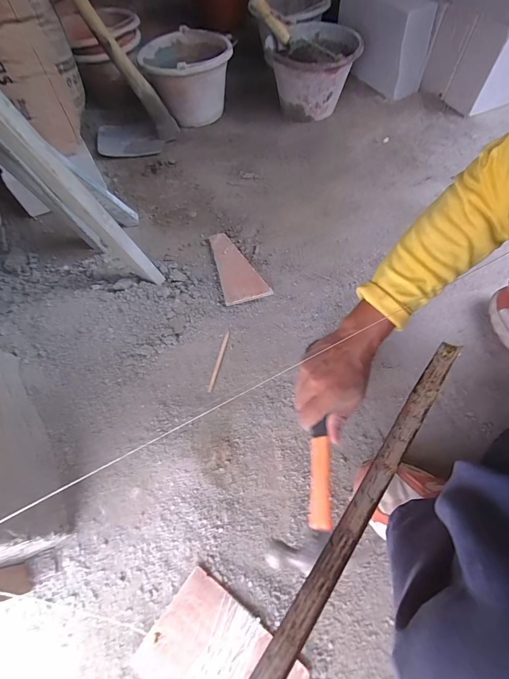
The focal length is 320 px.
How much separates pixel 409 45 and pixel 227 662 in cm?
139.9

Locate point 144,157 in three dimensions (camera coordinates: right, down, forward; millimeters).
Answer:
(-305, -507, 891)

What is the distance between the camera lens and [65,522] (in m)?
0.477

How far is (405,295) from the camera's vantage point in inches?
15.51

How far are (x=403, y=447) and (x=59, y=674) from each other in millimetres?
520

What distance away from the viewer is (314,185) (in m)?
0.830

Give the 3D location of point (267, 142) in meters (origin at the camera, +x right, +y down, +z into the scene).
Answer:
(0.037, -0.555, 0.894)

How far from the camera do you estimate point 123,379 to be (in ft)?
1.884

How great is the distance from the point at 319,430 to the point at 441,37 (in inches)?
45.78

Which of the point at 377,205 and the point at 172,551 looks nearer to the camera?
the point at 172,551

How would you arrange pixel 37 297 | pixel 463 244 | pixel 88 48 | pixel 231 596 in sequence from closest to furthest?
pixel 463 244
pixel 231 596
pixel 37 297
pixel 88 48

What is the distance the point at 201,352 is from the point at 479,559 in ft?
1.731

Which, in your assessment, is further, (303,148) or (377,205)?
(303,148)

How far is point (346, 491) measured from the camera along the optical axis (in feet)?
1.589

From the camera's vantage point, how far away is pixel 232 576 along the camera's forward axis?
440mm

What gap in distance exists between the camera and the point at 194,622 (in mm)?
412

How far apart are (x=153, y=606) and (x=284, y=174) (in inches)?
36.03

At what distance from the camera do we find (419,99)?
0.987 meters

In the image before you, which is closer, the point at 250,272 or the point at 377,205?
the point at 250,272

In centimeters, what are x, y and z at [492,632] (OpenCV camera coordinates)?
(6.5, 8.0, 8.9)

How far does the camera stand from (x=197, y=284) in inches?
26.60

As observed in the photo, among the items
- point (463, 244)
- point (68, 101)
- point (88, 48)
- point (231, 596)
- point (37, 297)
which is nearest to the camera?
point (463, 244)

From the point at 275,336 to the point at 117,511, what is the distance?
1.244ft
